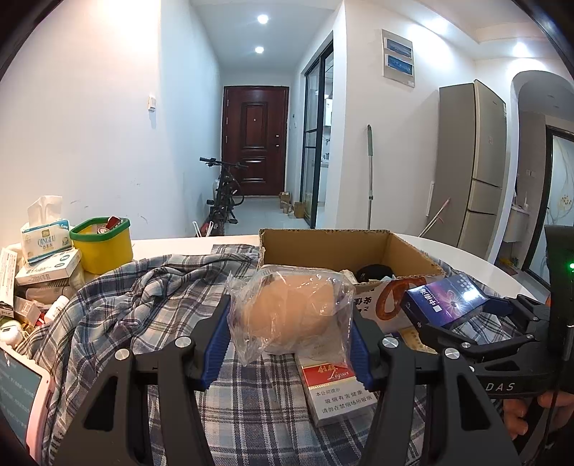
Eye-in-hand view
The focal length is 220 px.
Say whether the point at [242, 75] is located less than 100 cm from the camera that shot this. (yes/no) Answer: no
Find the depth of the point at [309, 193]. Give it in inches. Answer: approx. 109.4 in
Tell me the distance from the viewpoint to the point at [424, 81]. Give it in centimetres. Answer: approx. 122.8 cm
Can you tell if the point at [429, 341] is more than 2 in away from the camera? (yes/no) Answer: yes
